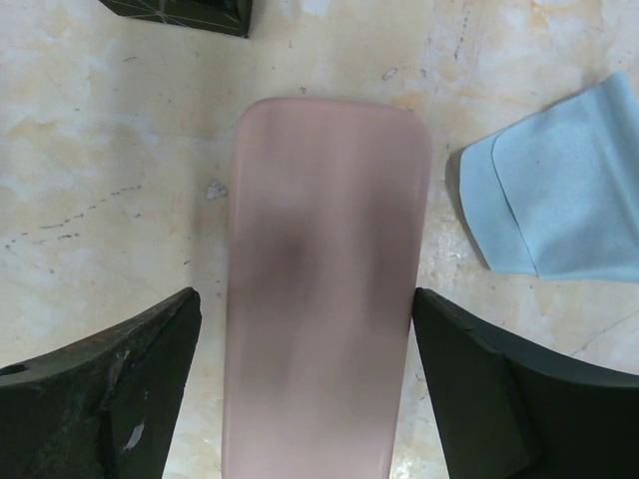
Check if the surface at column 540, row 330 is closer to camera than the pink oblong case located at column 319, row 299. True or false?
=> False
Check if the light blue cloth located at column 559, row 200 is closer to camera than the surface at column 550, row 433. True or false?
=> False
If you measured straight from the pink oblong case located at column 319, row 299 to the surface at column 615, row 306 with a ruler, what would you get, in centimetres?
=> 13.2 centimetres
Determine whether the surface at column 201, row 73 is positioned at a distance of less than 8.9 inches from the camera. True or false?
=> True
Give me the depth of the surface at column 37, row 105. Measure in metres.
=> 0.160 metres
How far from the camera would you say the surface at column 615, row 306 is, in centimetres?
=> 16.9 centimetres
